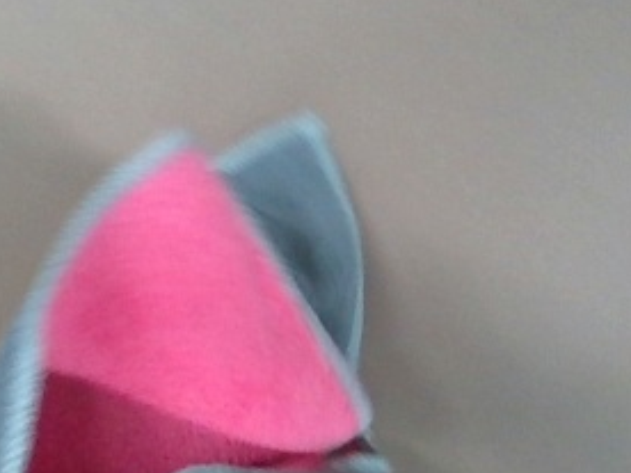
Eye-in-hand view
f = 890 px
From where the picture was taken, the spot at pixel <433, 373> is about 35.7cm away.
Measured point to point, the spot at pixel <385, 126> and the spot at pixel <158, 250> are 11.3cm apart.
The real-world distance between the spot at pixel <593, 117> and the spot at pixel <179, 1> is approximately 15.6cm.
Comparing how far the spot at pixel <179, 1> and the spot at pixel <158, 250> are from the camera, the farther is the spot at pixel <179, 1>.
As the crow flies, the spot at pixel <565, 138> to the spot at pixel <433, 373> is 10.1cm.
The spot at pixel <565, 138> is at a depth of 34.6cm.
